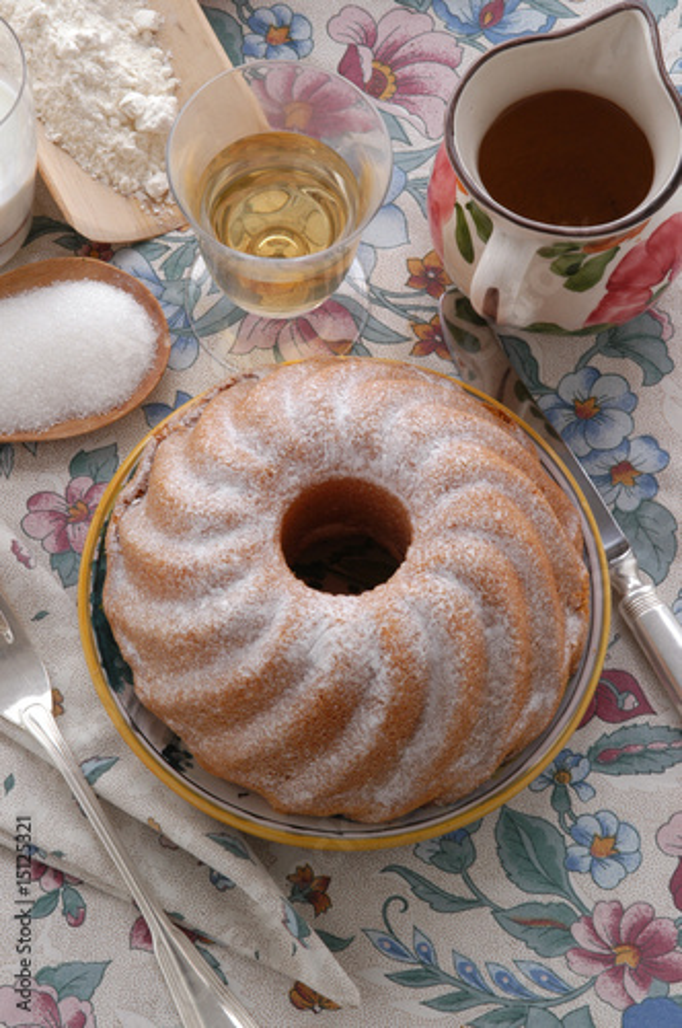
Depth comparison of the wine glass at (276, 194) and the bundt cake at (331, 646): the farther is the wine glass.
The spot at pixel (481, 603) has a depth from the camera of 69.0 cm.
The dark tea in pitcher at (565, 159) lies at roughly 75.9 cm from the camera.
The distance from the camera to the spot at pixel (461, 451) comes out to 70.5 cm.
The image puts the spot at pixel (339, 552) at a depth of 76.6 cm.
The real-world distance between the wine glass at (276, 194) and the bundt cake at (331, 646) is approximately 24.9 cm.
